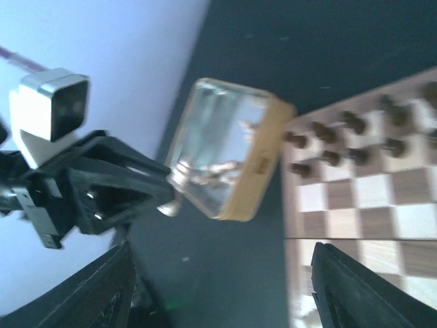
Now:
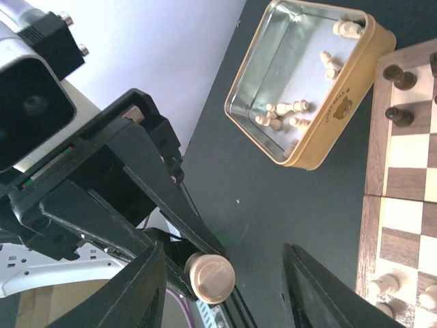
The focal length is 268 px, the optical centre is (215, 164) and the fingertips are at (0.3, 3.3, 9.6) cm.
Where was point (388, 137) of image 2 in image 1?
[295, 187]
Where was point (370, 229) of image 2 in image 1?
[291, 269]
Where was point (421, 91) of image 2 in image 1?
[312, 149]
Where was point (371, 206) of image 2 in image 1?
[290, 248]
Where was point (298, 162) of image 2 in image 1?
[232, 215]
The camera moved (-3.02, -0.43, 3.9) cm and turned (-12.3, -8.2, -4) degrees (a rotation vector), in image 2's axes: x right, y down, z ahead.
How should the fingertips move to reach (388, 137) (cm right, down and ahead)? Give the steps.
In image 1: (295, 187)
Lens distortion: small
With the camera's turn undone = (295, 187) rotated by (12.3, 8.2, 4) degrees = (339, 136)
Parallax in x = 339 - 388 = -49 px
Pixels from centre = 339 - 215 = 124 px
Depth = (focal length * move right - pixels from centre * move ahead) / parallax = (268 * (-3.02) - 124 * 3.9) / (-49) = (-809.36 - 483.6) / (-49) = -1292.96 / (-49) = 26.4 cm
Right of the camera ≈ 17.3 cm
Down from the camera ≈ -2.7 cm
From the fingertips = (right, down, depth) - fingertips = (17.3, -2.7, 26.4) - (0.3, 3.3, 9.6) = (17.0, -6.0, 16.8) cm
If I closed now, would that point be between the fingertips? no
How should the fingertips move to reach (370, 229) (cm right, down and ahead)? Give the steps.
In image 1: (291, 269)
Lens distortion: small
With the camera's turn undone = (291, 269) rotated by (12.3, 8.2, 4) degrees = (323, 216)
Parallax in x = 323 - 370 = -47 px
Pixels from centre = 323 - 215 = 108 px
Depth = (focal length * move right - pixels from centre * move ahead) / parallax = (268 * (-3.02) - 108 * 3.9) / (-47) = (-809.36 - 421.2) / (-47) = -1230.56 / (-47) = 26.2 cm
Right of the camera ≈ 15.3 cm
Down from the camera ≈ 6.4 cm
From the fingertips = (right, down, depth) - fingertips = (15.3, 6.4, 26.2) - (0.3, 3.3, 9.6) = (15.0, 3.1, 16.6) cm
If I closed now, would that point be between the fingertips? no
